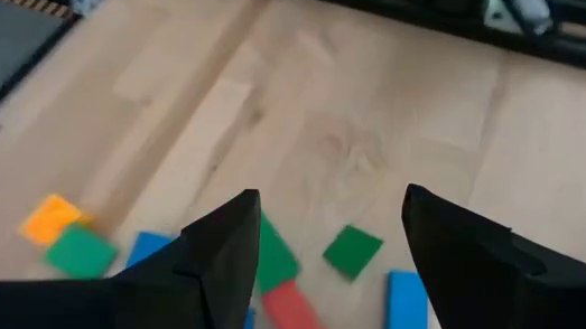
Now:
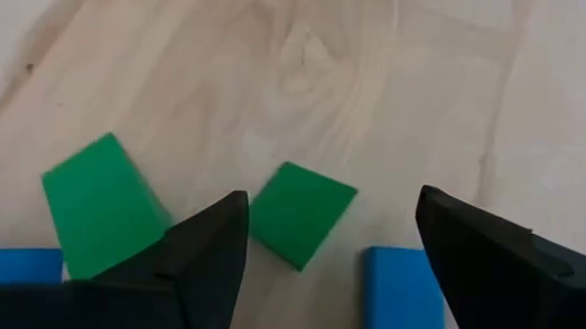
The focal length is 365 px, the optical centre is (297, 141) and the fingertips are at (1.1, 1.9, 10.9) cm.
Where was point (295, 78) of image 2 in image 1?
[353, 178]
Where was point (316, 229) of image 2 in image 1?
[361, 260]
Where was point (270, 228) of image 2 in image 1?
[338, 260]
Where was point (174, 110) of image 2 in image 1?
[289, 194]
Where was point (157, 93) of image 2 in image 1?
[280, 185]
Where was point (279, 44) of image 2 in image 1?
[344, 159]
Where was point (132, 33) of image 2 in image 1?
[266, 151]
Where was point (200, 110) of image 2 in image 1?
[302, 195]
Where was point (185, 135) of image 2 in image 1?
[295, 209]
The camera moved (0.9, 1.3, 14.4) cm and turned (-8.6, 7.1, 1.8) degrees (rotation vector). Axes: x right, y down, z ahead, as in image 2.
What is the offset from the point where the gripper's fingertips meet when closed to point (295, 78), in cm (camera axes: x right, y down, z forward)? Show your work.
In image 1: (353, 178)
Lens distortion: small
Without the rotation = (353, 178) rotated by (8.6, -7.1, -1.8) degrees = (307, 122)
Disparity in y = 122 - 78 = 44 px
Pixels from centre = 122 - 141 = -19 px
Depth = (focal length × move down - pixels from centre × move ahead) / disparity = (365 × 1.3 - (-19) × 14.4) / 44 = (474.5 - (-273.6)) / 44 = 748.1 / 44 = 17.0 cm
Right of the camera = (x - centre x) × depth / focal length = (295 - 297) × 17.0 / 365 = -0.1 cm
Down from the camera = (y - centre y) × depth / focal length = (78 - 141) × 17.0 / 365 = -2.9 cm
From the fingertips = (right, down, depth) - fingertips = (-0.1, -2.9, 17.0) - (1.1, 1.9, 10.9) = (-1.2, -4.8, 6.1) cm
Is that point where the fingertips would close? no
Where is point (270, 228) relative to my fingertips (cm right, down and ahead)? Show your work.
In image 1: (338, 260)
Lens distortion: small
Without the rotation = (338, 260) rotated by (8.6, -7.1, -1.8) degrees = (295, 201)
Disparity in y = 201 - 228 = -27 px
Pixels from centre = 201 - 141 = 60 px
Depth = (focal length × move down - pixels from centre × move ahead) / disparity = (365 × 1.3 - 60 × 14.4) / (-27) = (474.5 - 864) / (-27) = -389.5 / (-27) = 14.4 cm
Right of the camera = (x - centre x) × depth / focal length = (270 - 297) × 14.4 / 365 = -1.1 cm
Down from the camera = (y - centre y) × depth / focal length = (228 - 141) × 14.4 / 365 = 3.4 cm
From the fingertips = (right, down, depth) - fingertips = (-1.1, 3.4, 14.4) - (1.1, 1.9, 10.9) = (-2.2, 1.5, 3.5) cm
Is that point where the fingertips would close? no
